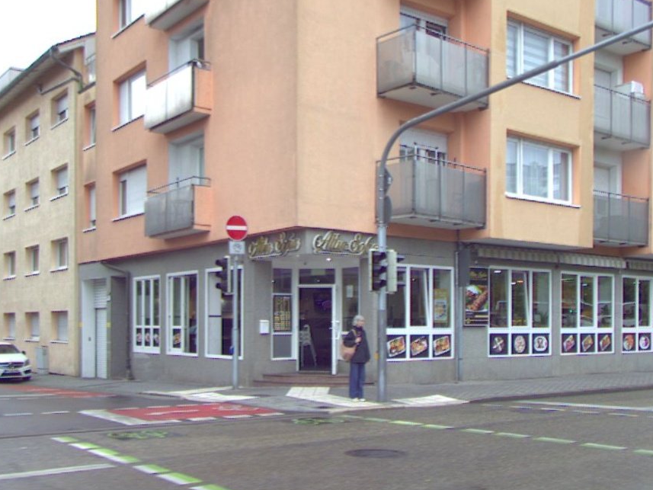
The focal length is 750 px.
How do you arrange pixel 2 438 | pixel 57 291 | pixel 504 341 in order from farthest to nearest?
1. pixel 57 291
2. pixel 504 341
3. pixel 2 438

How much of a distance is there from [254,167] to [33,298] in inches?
663

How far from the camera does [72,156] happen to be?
27.6 meters

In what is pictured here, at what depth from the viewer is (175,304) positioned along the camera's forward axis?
22290 millimetres

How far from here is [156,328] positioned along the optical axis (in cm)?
2222

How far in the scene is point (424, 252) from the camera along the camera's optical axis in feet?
64.7

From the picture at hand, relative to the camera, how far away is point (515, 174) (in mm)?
20913

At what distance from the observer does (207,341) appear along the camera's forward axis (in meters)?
20.3

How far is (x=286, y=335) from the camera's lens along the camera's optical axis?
1902 centimetres

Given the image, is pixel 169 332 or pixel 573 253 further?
pixel 573 253

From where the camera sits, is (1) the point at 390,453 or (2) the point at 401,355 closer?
(1) the point at 390,453

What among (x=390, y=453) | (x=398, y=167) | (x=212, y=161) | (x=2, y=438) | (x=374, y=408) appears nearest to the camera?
(x=390, y=453)

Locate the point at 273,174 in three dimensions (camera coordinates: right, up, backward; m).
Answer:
(-1.25, 1.55, -17.45)

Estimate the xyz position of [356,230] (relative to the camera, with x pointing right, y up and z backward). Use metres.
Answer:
(0.68, 0.31, -18.15)

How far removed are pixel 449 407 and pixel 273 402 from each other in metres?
3.26

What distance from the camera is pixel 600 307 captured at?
25221 mm

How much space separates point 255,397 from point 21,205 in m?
21.5

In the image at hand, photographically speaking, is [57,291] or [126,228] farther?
[57,291]

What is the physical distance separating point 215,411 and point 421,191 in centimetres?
782

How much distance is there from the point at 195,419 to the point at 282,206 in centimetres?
649

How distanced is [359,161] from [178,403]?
7.46 m

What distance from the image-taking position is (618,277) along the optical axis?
2987 centimetres

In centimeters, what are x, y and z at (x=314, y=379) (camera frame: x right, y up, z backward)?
(-31, -309, -1772)
